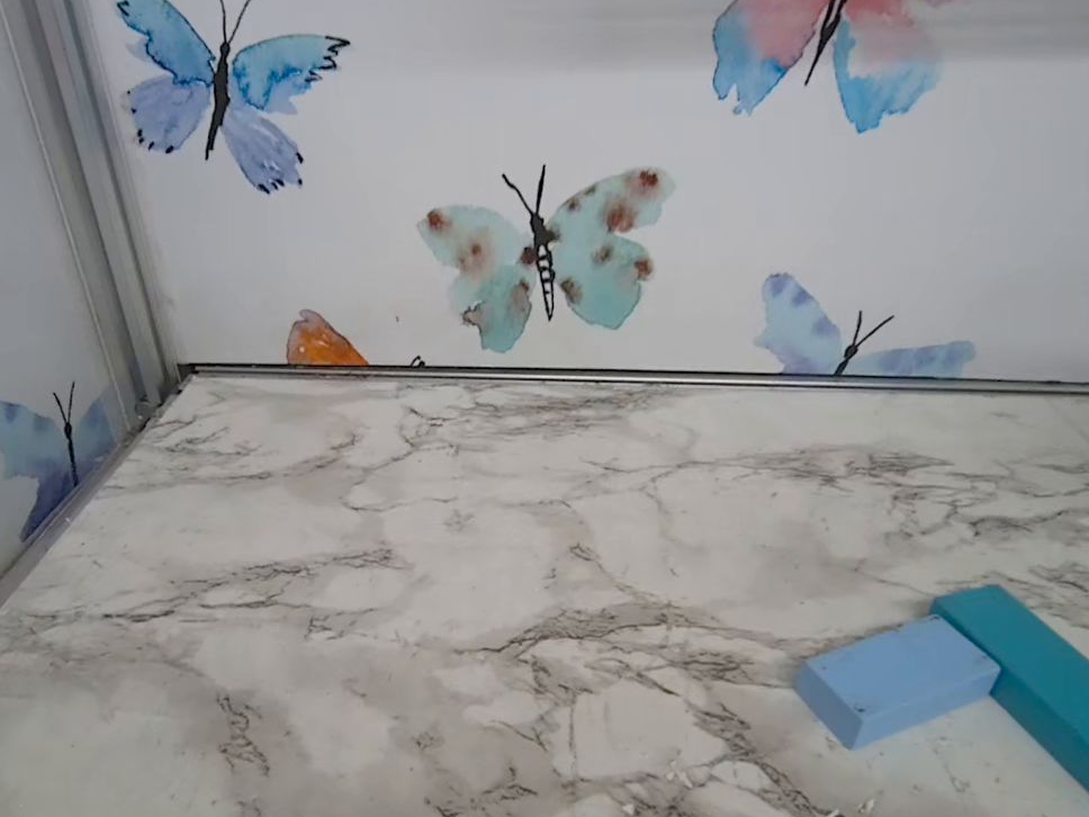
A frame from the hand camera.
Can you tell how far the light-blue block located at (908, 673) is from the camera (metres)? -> Depth: 0.263 m.
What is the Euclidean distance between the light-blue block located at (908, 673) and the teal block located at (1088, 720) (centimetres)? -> Somewhere around 5.2 cm.
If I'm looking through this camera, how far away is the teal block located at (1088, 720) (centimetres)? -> 24.6 cm from the camera.
